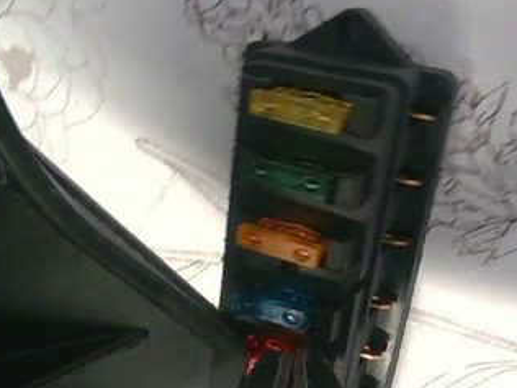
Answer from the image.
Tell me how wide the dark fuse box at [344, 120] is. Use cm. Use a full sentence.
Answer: To grasp the dark fuse box at [344, 120], the gripper must open about 4.7 centimeters.
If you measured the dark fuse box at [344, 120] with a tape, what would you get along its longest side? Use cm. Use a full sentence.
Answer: In the real world, the longest dimension of the dark fuse box at [344, 120] is about 7.2 centimeters.
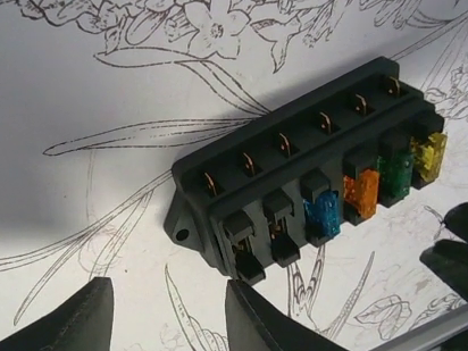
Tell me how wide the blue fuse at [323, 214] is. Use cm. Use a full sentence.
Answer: To grasp the blue fuse at [323, 214], the gripper must open about 1.1 centimeters.
